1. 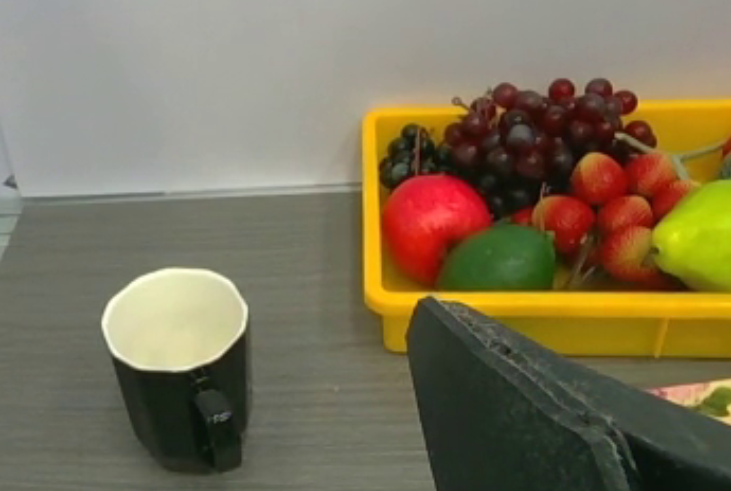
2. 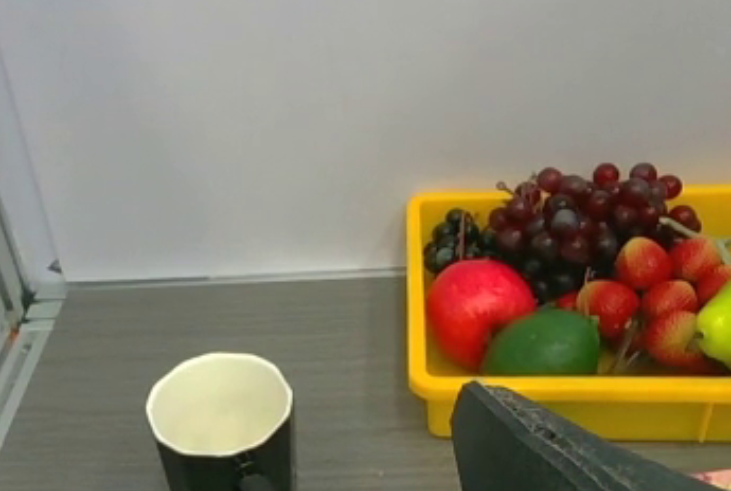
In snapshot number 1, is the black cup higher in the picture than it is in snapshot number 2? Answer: yes
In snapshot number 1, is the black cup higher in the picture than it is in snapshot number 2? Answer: yes
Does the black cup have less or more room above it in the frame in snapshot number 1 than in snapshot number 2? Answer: less
